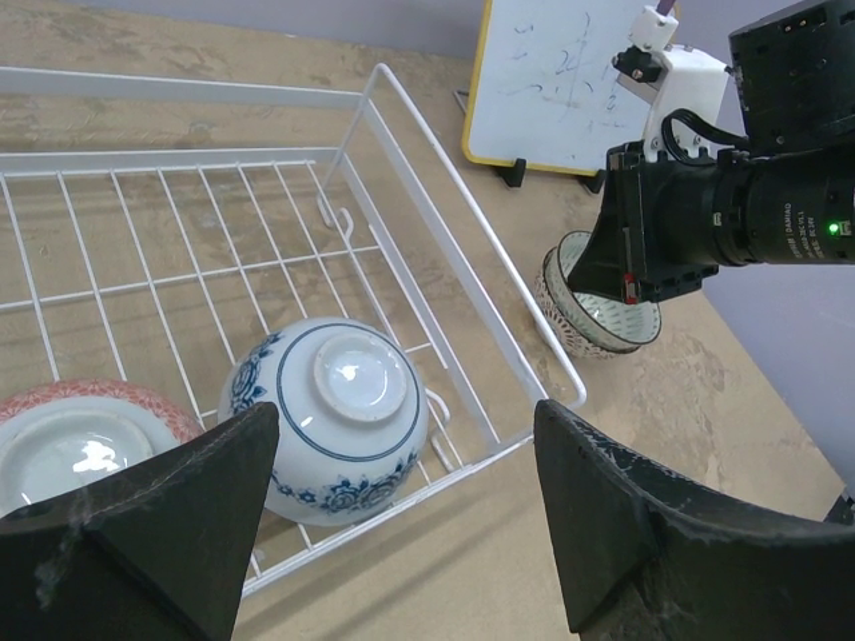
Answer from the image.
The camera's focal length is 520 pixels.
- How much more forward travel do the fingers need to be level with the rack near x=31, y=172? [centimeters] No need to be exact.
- That'd be 18cm.
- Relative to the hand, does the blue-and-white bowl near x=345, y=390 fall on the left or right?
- I'd say left.
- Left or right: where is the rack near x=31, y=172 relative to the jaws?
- Hmm, left.
